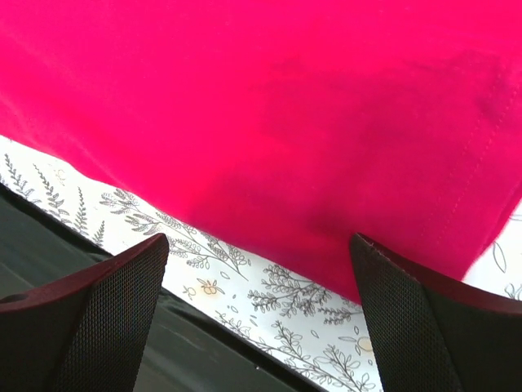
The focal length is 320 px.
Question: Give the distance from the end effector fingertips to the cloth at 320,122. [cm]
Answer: 6.0 centimetres

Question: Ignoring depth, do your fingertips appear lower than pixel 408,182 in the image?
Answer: yes

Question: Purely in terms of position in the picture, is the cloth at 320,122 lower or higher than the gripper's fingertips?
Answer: higher

